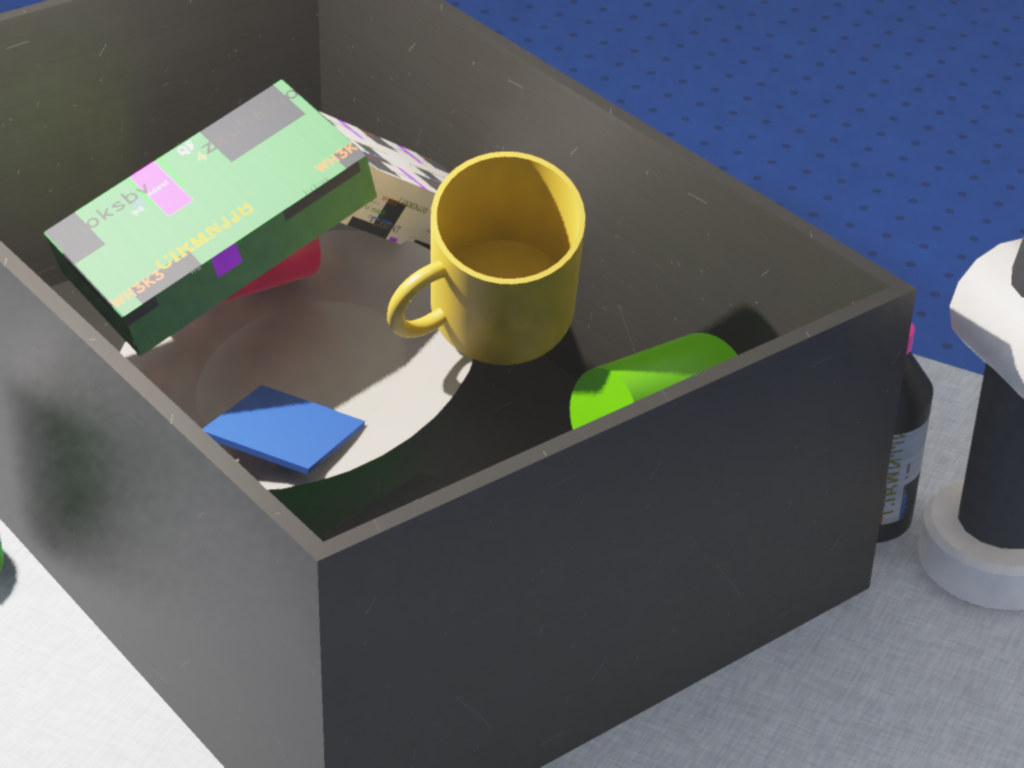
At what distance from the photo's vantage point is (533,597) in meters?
1.135

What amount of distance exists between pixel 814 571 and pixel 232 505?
0.391 metres

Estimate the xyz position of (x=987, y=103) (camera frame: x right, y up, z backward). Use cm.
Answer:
(68.6, 40.5, -315.3)

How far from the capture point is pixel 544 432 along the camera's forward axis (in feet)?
4.803

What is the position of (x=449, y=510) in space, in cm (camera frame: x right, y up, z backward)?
(-3.0, -6.1, -105.8)

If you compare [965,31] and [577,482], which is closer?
[577,482]

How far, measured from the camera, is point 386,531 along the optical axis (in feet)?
3.400

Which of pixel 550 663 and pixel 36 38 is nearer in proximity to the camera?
pixel 550 663

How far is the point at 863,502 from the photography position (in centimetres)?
129.4

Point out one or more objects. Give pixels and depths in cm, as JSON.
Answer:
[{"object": "tile", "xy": [284, 429], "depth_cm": 128.0}, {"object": "box", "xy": [211, 216], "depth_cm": 127.1}]

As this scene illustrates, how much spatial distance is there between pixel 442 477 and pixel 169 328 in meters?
0.238

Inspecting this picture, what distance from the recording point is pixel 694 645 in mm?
1254

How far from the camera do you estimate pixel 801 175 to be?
2970mm

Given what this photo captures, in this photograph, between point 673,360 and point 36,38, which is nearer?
point 673,360

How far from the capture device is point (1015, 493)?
1.302 metres

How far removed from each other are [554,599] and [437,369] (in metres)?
0.222

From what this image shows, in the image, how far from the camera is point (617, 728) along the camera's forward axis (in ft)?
4.075

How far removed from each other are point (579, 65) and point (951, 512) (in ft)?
6.399
